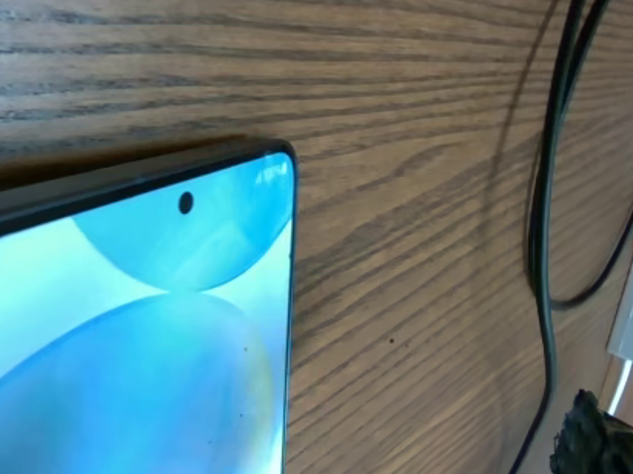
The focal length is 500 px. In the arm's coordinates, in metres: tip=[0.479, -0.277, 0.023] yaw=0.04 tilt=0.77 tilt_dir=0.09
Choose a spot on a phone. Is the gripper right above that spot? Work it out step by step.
Phone: at (88, 290)
Where the gripper would land: (255, 373)
Gap right in the picture ≈ -0.031 m
Gap up in the picture ≈ 0.033 m
Picture right, in the arm's axes = (cos(yaw), sin(yaw)) = (cos(0.04), sin(0.04)) = (0.999, 0.040)
Picture up, in the arm's axes = (-sin(yaw), cos(yaw)) = (-0.040, 0.999)
Move = gap right × picture right + gap up × picture up = -0.031 × (0.999, 0.040) + 0.033 × (-0.040, 0.999) = (-0.032, 0.032) m
Target = tip + move = (0.479, -0.277) + (-0.032, 0.032) = (0.447, -0.245) m
Distance to move = √((-0.032)² + 0.032²) = 0.045 m
Lined up (within 0.02 m)? 0.045 ≥ 0.02, so no
